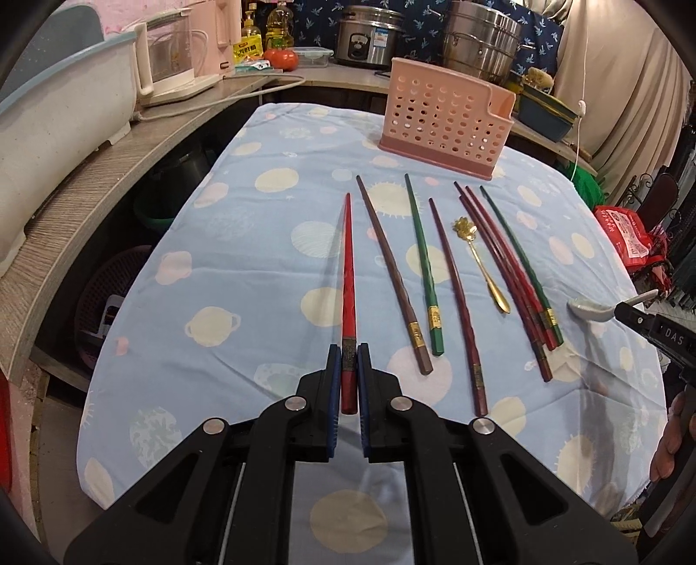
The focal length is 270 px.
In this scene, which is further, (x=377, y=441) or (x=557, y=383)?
(x=557, y=383)

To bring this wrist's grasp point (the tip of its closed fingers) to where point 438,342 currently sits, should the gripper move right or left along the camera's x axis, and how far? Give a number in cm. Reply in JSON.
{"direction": "right", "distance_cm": 6.7}

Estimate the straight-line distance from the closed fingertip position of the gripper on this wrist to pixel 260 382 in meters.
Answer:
0.074

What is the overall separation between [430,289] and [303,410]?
167mm

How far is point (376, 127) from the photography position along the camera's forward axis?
42.5 cm

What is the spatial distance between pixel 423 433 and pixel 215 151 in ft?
2.418

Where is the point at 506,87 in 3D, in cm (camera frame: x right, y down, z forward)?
(63.9, -78.9, 72.6)

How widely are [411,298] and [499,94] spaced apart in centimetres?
35.8

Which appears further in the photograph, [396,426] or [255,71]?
[255,71]

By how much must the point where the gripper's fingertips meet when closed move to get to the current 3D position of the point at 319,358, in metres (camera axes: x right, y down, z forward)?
(-0.019, 0.017, 0.047)

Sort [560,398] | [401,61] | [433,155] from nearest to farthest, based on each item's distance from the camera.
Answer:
[560,398]
[401,61]
[433,155]

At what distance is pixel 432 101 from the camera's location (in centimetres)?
29.0

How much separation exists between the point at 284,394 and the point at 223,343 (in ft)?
0.193

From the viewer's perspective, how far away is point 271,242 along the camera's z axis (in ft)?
0.775

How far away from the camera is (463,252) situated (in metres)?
0.253

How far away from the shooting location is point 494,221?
0.292 metres

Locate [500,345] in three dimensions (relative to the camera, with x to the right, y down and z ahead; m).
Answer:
(0.126, 0.053, 0.193)

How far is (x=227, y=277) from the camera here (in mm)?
210

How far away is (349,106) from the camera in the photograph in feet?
2.182

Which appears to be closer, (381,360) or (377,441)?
(377,441)

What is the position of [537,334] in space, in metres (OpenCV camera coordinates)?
(0.173, 0.048, 0.197)

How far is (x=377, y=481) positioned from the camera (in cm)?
13.0

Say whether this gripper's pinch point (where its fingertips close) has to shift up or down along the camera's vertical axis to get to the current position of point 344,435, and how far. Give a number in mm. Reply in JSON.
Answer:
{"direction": "down", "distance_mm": 61}

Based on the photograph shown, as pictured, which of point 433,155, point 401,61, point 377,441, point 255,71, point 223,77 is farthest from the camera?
point 255,71

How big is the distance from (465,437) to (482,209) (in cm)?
30.4

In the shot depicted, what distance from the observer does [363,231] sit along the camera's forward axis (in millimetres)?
255

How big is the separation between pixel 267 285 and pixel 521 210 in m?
0.351
